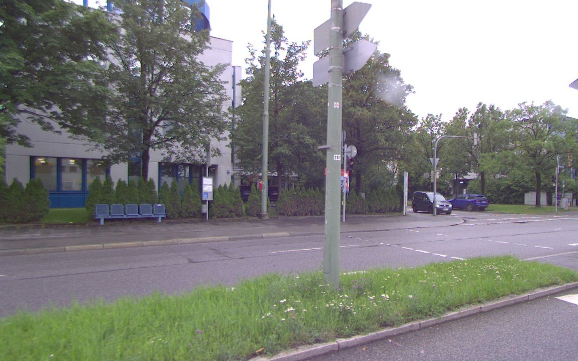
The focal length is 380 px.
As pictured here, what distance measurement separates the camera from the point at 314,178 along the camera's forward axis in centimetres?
2519

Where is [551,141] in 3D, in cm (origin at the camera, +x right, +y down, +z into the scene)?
(2367, -335, 3272)

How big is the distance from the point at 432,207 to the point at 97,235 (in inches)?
851

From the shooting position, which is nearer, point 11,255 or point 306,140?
point 11,255

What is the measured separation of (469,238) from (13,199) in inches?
643

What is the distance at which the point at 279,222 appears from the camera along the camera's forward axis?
1726 centimetres

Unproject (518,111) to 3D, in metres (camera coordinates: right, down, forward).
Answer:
(21.85, -6.30, 34.87)

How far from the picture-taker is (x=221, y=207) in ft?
60.5

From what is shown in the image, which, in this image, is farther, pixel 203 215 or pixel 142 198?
pixel 203 215

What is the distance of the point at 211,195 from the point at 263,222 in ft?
9.72

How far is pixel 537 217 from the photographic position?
23.6 m

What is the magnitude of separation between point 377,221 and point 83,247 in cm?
1294

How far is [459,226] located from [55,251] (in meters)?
15.4

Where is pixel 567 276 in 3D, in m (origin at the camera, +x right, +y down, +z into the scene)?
(4.45, 1.47, 5.72)

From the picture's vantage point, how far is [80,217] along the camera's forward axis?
1579cm

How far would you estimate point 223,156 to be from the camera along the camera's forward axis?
27559 millimetres

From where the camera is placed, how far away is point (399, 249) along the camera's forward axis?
388 inches

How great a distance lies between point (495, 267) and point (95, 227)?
1350 cm

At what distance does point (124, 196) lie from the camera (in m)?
16.4

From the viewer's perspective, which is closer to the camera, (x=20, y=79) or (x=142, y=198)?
(x=20, y=79)

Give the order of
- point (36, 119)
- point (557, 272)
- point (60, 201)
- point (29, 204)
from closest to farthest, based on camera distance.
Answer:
point (557, 272) → point (29, 204) → point (36, 119) → point (60, 201)

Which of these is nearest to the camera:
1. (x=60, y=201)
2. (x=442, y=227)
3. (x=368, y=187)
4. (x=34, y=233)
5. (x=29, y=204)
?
(x=34, y=233)

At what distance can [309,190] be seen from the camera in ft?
68.5
